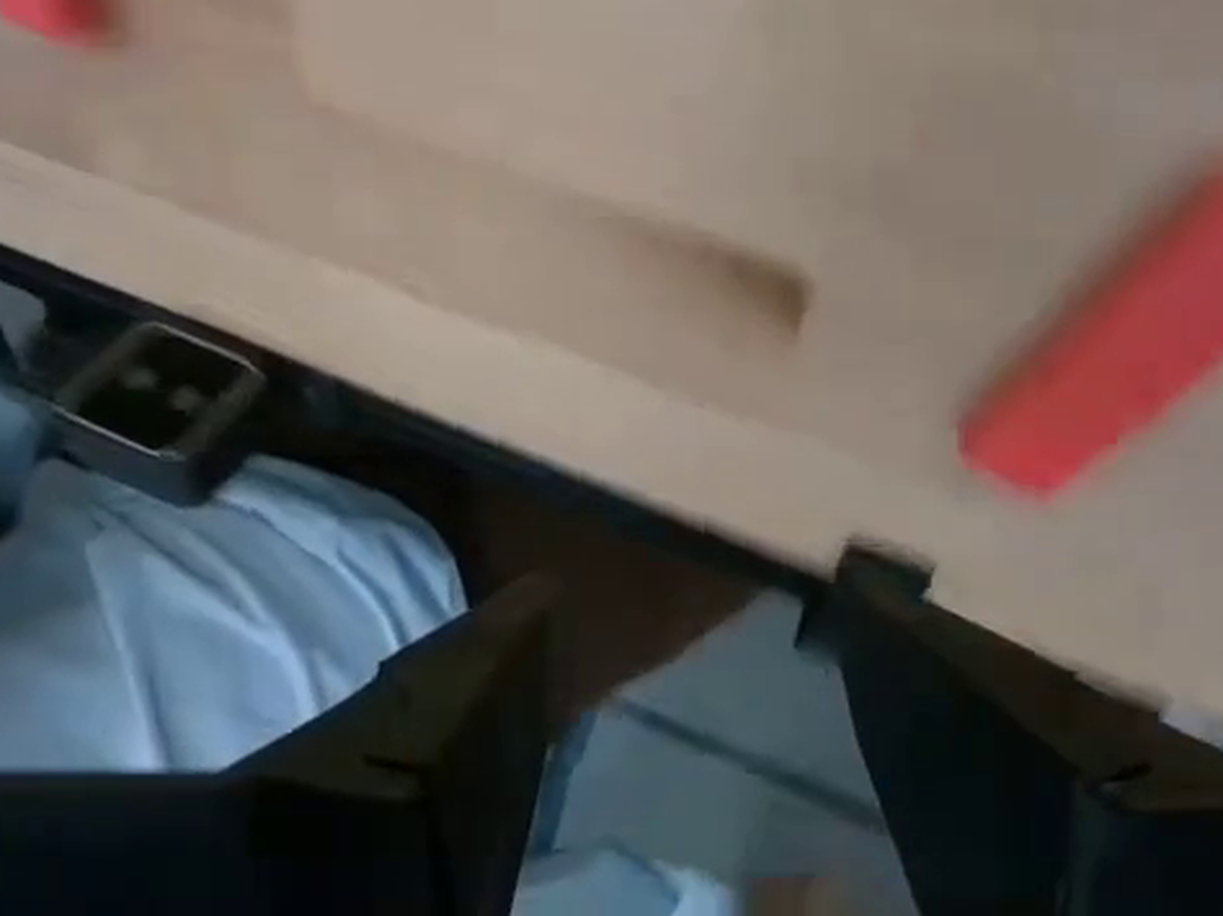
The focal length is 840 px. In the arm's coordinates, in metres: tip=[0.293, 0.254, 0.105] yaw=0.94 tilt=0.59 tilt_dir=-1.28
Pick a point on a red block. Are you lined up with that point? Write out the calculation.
Red block: pixel (1208, 285)
Where the gripper would land: (861, 216)
Gap right in the image ≈ 0.067 m
Gap up in the image ≈ 0.000 m
Image right, in the arm's axes = (cos(yaw), sin(yaw)) = (cos(0.94), sin(0.94)) = (0.590, 0.808)
Image up, in the arm's axes = (-sin(yaw), cos(yaw)) = (-0.808, 0.590)
Move = gap right × image right + gap up × image up = 0.067 × (0.590, 0.808) + 0.000 × (-0.808, 0.590) = (0.040, 0.054) m
Target = tip + move = (0.293, 0.254) + (0.040, 0.054) = (0.333, 0.308) m
Distance to move = √(0.040² + 0.054²) = 0.067 m
Lined up (within 0.02 m)? 0.067 ≥ 0.02, so no
